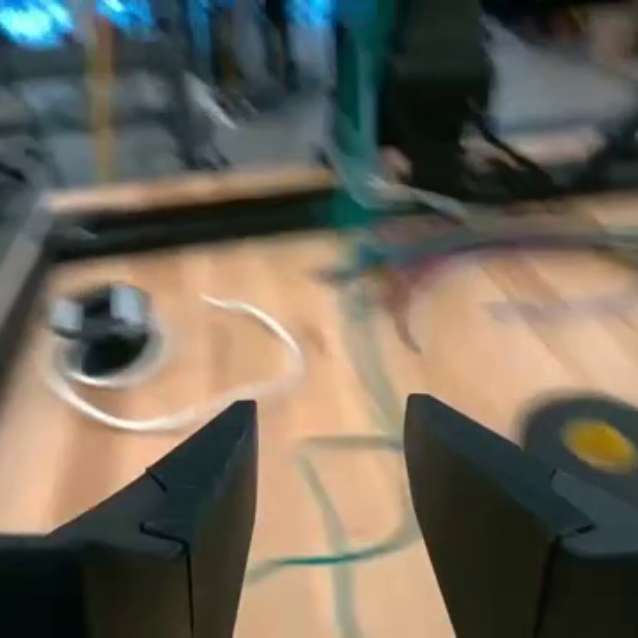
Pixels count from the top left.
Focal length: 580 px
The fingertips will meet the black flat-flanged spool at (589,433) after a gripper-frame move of 143mm to the right, 95mm down and 157mm forward.
